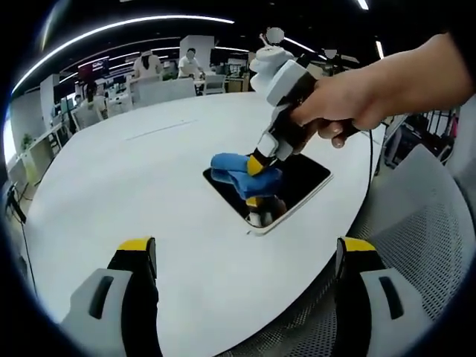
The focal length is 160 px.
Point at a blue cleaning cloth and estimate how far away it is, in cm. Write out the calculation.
Location: (228, 166)
Edge pixels: (210, 164), (277, 190)
Apparent size = √((277 - 210)² + (190 - 164)²) = 72 px
Actual size ≈ 12.7 cm
Depth = focal length · actual size / apparent size = 160 · 12.7 / 72 = 28.2 cm
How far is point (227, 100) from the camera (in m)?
0.959
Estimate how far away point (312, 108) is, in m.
0.145
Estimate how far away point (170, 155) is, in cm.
36.6
